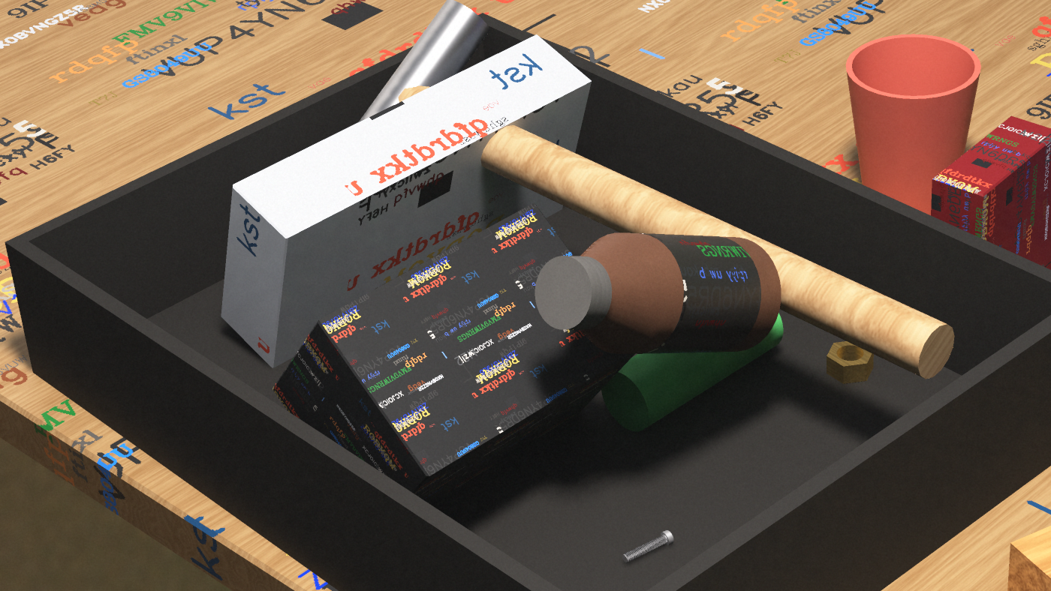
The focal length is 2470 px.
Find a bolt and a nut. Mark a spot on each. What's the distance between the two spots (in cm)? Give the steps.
Bolt: at (649, 546), depth ≈ 104.2 cm
Nut: at (849, 363), depth ≈ 113.2 cm
Difference in the image plane ≈ 12.2 cm
Depth difference = 113.2 - 104.2 = 9.0 cm
Straight-line distance = sqrt(difference in the image plane^2 + depth difference^2) = sqrt(12.2^2 + 9.0^2) = 15.2 cm
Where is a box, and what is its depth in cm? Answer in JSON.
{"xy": [448, 363], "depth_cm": 103.4}
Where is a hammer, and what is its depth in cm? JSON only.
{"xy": [664, 214], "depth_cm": 111.3}
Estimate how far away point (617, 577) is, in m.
1.033
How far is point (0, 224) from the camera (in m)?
1.305
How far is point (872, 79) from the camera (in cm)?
125.8
